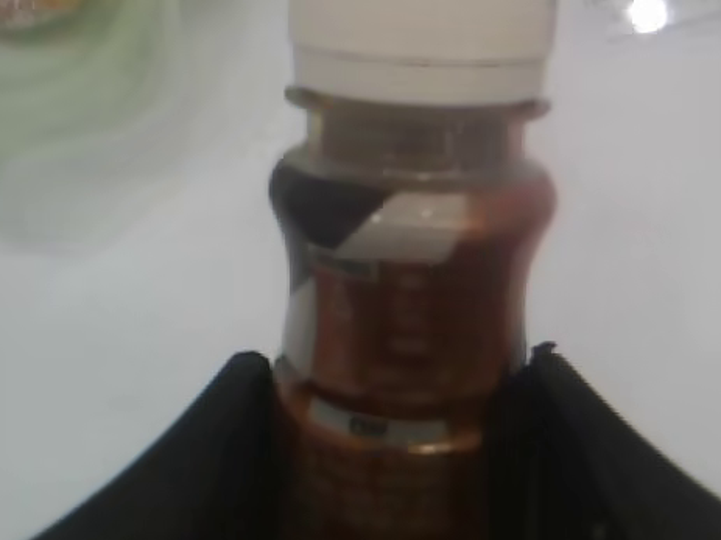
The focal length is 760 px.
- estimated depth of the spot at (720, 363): 0.251 m
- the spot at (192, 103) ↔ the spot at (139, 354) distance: 0.095 m
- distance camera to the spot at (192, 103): 0.291 m
